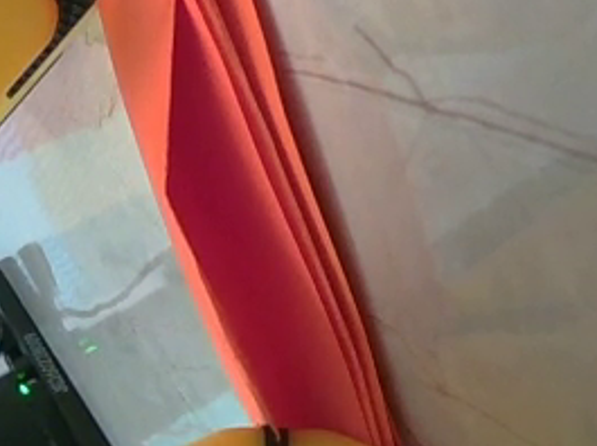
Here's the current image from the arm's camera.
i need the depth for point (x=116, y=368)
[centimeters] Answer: 25.4 centimeters
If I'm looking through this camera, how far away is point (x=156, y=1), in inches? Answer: 3.2 inches
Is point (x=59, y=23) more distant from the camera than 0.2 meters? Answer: no
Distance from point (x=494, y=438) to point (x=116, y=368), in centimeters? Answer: 19.3 centimeters
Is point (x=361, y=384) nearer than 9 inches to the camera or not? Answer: yes
